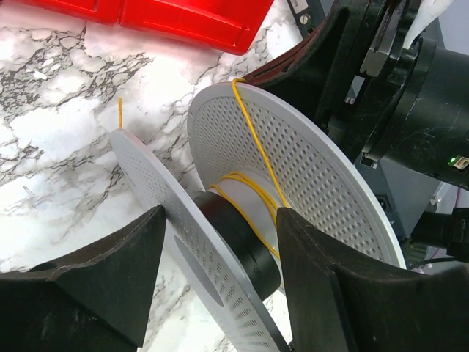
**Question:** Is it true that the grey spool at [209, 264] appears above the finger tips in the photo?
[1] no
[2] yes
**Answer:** [1]

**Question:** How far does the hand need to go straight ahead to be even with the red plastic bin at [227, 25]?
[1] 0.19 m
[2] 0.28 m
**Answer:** [1]

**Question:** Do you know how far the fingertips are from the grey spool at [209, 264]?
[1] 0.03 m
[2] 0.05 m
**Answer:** [1]

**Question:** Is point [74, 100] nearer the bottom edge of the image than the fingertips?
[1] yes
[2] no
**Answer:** [2]

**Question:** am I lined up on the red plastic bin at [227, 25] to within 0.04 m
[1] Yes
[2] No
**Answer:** [1]

